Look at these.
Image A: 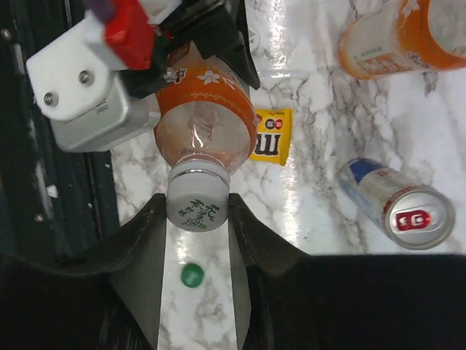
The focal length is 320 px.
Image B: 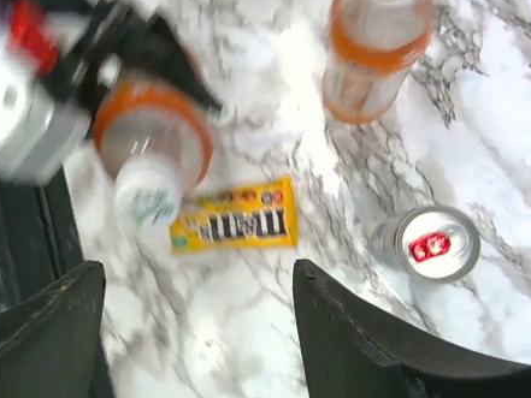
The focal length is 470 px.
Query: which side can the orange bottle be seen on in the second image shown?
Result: right
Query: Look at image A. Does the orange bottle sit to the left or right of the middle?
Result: right
